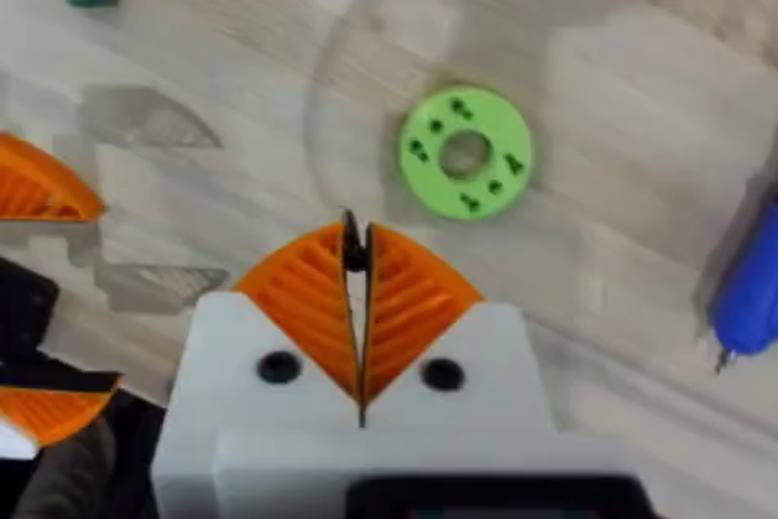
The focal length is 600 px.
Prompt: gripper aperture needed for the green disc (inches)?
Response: approximately 3.5 in

